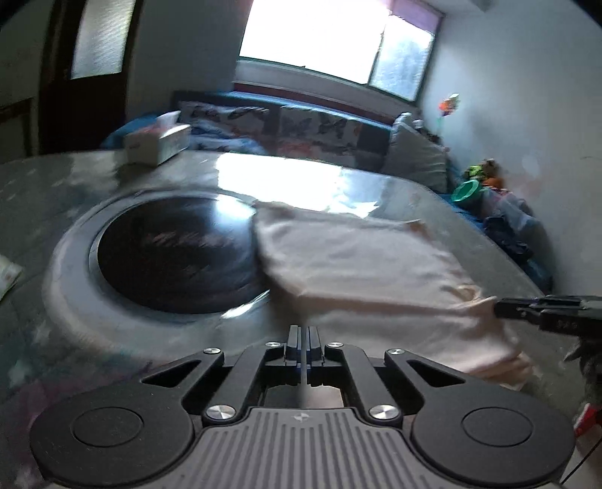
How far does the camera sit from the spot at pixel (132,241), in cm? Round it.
27
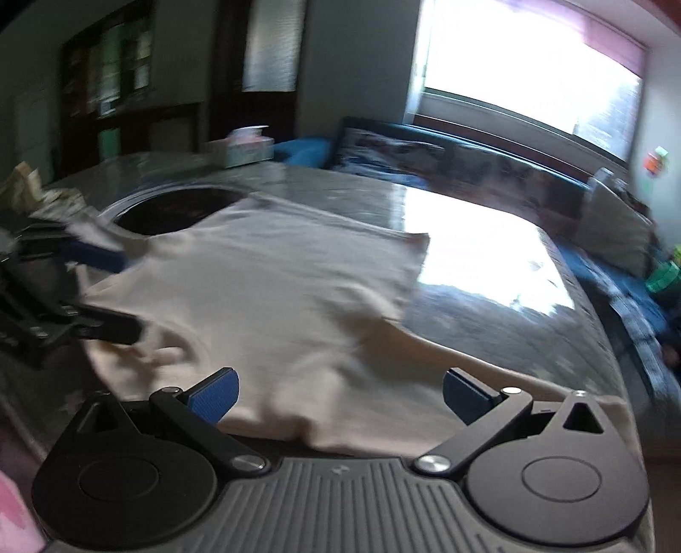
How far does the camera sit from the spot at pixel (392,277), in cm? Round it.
31
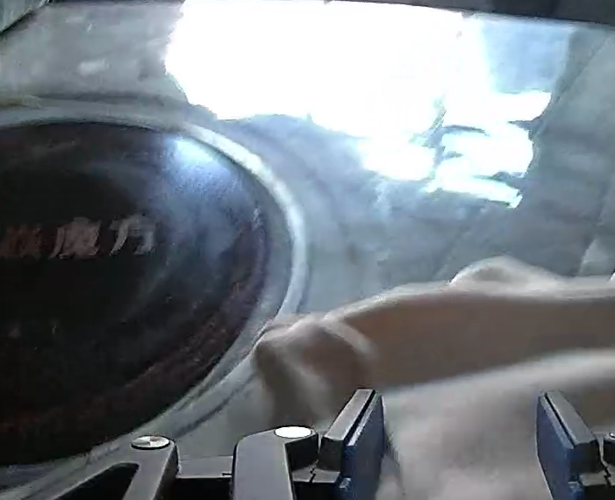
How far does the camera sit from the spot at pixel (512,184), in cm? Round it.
33
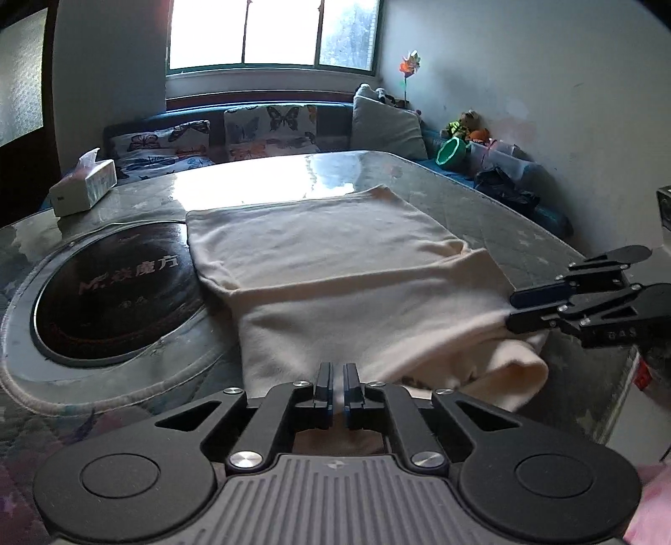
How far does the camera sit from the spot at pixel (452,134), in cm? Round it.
203
